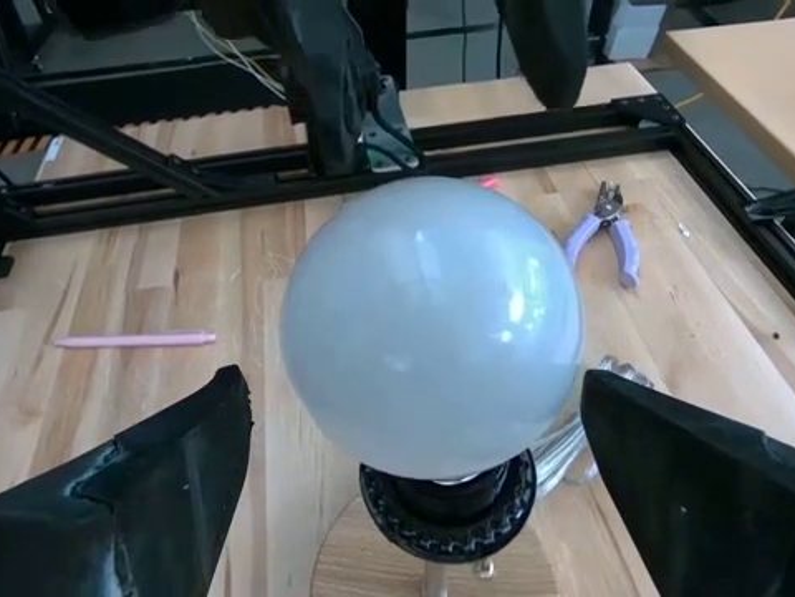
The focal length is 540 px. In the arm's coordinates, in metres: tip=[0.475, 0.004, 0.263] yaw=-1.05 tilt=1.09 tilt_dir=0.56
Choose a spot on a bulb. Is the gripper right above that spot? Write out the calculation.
Bulb: pixel (431, 324)
Where the gripper would land: (421, 392)
Error right in the picture ~ 0.002 m
Error up in the picture ~ -0.001 m
Picture right, in the arm's axes = (cos(yaw), sin(yaw)) = (cos(-1.05), sin(-1.05)) = (0.498, -0.867)
Picture up, in the arm's axes = (-sin(yaw), cos(yaw)) = (0.867, 0.498)
Move = error right * picture right + error up * picture up = 0.002 * (0.498, -0.867) + (-0.001) * (0.867, 0.498) = (0.000, -0.002) m
New position = tip + move = (0.475, 0.004) + (0.000, -0.002) = (0.475, 0.002) m
Length of the move = sqrt(0.000**2 + (-0.002)**2) = 0.002 m
Lined up (within 0.02 m)? 0.002 < 0.02, so yes
